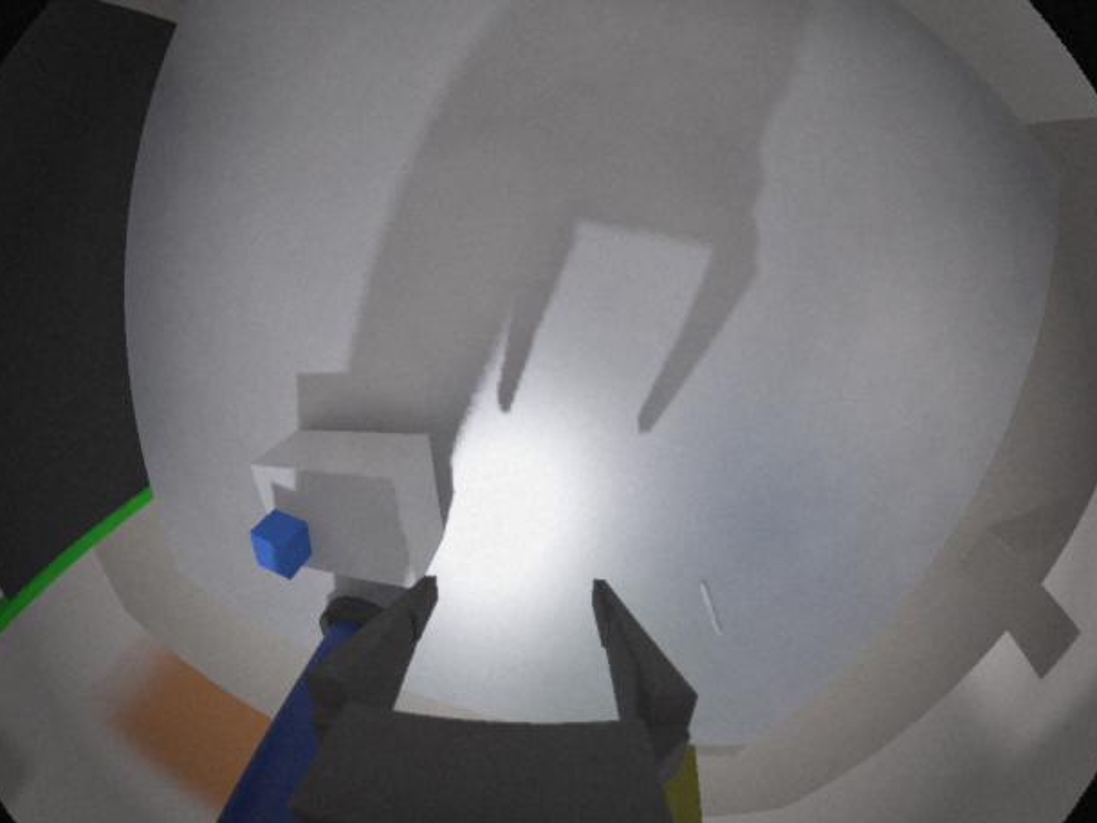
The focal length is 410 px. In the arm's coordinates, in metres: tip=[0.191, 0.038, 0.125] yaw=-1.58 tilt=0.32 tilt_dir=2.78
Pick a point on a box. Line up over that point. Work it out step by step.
Box: at (358, 500)
Where the gripper would land: (535, 501)
Gap right in the picture ≈ -0.084 m
Gap up in the picture ≈ 0.023 m
Picture right, in the arm's axes = (cos(yaw), sin(yaw)) = (cos(-1.58), sin(-1.58)) = (-0.009, -1.000)
Picture up, in the arm's axes = (-sin(yaw), cos(yaw)) = (1.000, -0.009)
Move = gap right × picture right + gap up × picture up = -0.084 × (-0.009, -1.000) + 0.023 × (1.000, -0.009) = (0.024, 0.084) m
New position = tip + move = (0.191, 0.038) + (0.024, 0.084) = (0.215, 0.122) m
Length of the move = √(0.024² + 0.084²) = 0.087 m
Already lined up (within 0.02 m)? 0.087 ≥ 0.02, so no
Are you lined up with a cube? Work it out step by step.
Cube: at (282, 544)
Where the gripper would land: (535, 501)
Gap right in the picture ≈ -0.127 m
Gap up in the picture ≈ 0.004 m
Picture right, in the arm's axes = (cos(yaw), sin(yaw)) = (cos(-1.58), sin(-1.58)) = (-0.009, -1.000)
Picture up, in the arm's axes = (-sin(yaw), cos(yaw)) = (1.000, -0.009)
Move = gap right × picture right + gap up × picture up = -0.127 × (-0.009, -1.000) + 0.004 × (1.000, -0.009) = (0.005, 0.127) m
New position = tip + move = (0.191, 0.038) + (0.005, 0.127) = (0.196, 0.165) m
Length of the move = √(0.005² + 0.127²) = 0.127 m
Lined up (within 0.02 m)? 0.127 ≥ 0.02, so no
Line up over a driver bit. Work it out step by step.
Driver bit: at (709, 609)
Where the gripper would land: (535, 501)
Gap right in the picture ≈ 0.127 m
Gap up in the picture ≈ -0.085 m
Picture right, in the arm's axes = (cos(yaw), sin(yaw)) = (cos(-1.58), sin(-1.58)) = (-0.009, -1.000)
Picture up, in the arm's axes = (-sin(yaw), cos(yaw)) = (1.000, -0.009)
Move = gap right × picture right + gap up × picture up = 0.127 × (-0.009, -1.000) + (-0.085) × (1.000, -0.009) = (-0.086, -0.126) m
New position = tip + move = (0.191, 0.038) + (-0.086, -0.126) = (0.105, -0.088) m
Length of the move = √((-0.086)² + (-0.126)²) = 0.153 m
Already lined up (within 0.02 m)? 0.153 ≥ 0.02, so no
